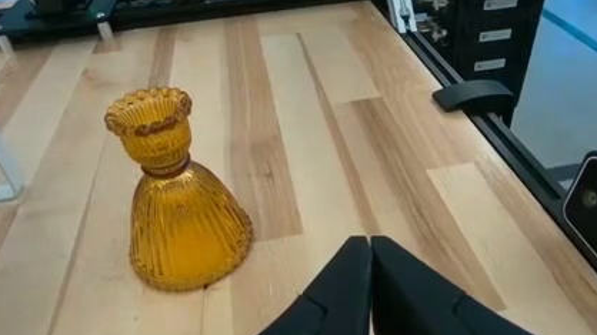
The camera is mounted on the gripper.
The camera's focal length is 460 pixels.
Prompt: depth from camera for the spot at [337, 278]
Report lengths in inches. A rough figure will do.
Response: 3 in.

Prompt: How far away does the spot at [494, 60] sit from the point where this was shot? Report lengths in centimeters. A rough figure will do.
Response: 70 cm.

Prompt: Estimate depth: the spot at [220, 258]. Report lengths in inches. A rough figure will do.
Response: 10 in.

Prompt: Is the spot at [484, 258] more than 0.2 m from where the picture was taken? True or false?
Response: True.

